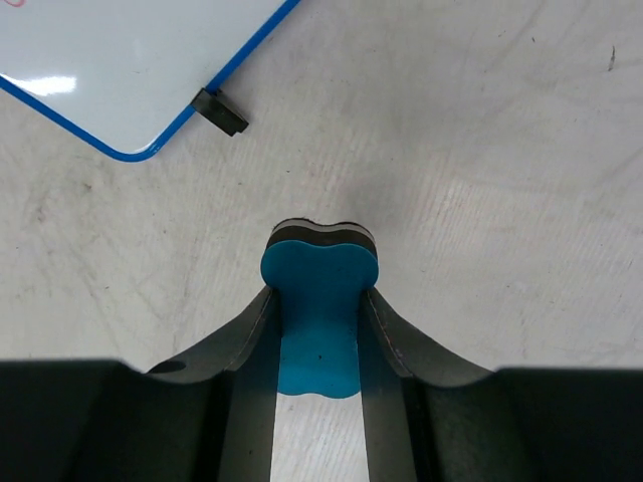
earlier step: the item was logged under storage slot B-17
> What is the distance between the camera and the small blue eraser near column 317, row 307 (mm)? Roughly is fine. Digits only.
141
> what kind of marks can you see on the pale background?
faint scuffs and smudges
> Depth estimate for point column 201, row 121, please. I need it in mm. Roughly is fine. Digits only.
268
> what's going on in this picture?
a dark two-fingered gripper is holding a blue object with a dark layered edge above a pale, scuffed surface, with a blue-rimmed white panel at the top left.
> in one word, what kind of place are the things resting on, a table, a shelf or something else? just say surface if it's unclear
surface
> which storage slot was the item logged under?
slot B-17
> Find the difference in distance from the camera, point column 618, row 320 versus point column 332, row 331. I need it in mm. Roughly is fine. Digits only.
107
